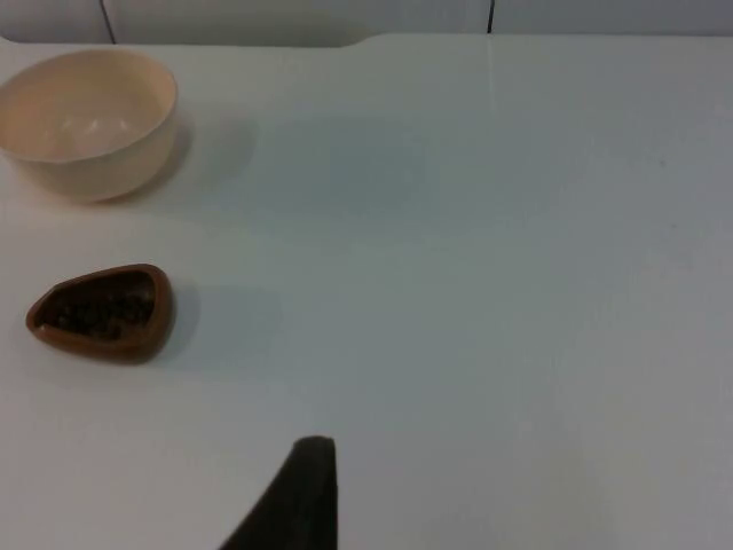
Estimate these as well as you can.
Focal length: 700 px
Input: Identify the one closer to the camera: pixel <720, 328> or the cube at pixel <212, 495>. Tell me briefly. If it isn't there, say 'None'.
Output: None
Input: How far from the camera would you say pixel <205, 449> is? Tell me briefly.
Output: Looks like 42.1 cm.
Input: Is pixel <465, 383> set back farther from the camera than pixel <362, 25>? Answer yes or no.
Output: no
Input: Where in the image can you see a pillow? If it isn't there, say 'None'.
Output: None
